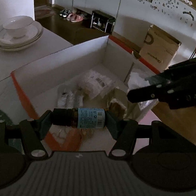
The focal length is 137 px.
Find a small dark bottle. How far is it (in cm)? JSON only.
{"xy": [79, 118], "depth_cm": 12.6}
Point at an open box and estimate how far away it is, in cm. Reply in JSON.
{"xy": [61, 60], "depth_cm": 31.3}
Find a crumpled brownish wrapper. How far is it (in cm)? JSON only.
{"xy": [116, 102], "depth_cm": 28.9}
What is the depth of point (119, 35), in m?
1.940
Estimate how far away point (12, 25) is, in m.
0.417
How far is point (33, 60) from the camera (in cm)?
42.2
